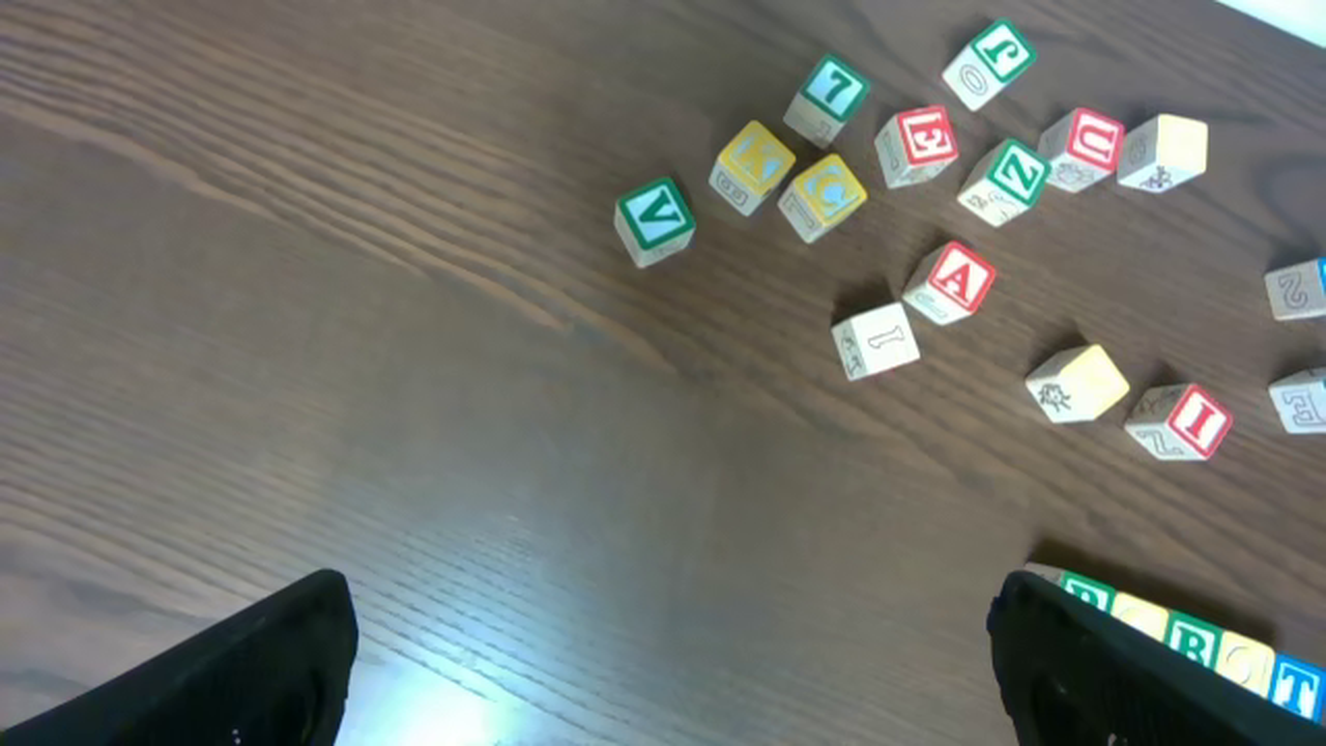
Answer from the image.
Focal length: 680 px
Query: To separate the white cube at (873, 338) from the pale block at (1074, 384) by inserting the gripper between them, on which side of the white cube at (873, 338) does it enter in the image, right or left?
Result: right
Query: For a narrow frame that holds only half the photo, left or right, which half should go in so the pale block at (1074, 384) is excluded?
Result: left
